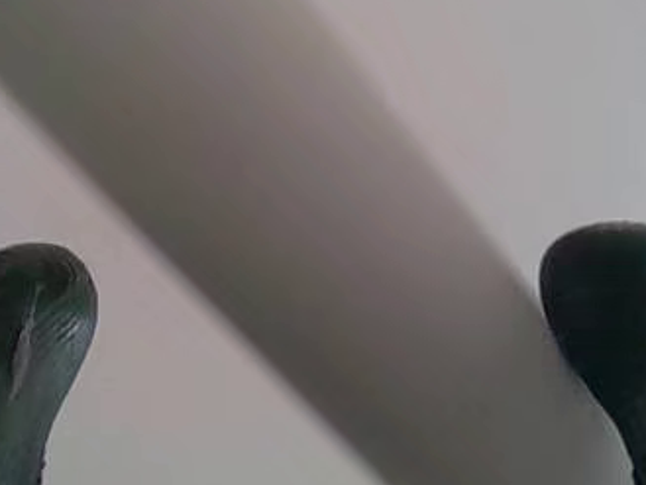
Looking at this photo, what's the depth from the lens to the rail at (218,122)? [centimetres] 7.4 cm
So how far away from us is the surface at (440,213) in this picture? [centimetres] 8.7 cm
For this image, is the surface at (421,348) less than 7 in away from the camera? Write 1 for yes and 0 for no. 1
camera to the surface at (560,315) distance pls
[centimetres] 9.0 cm
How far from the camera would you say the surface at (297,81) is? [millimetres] 77 mm
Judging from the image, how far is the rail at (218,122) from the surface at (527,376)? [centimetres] 4.4 cm
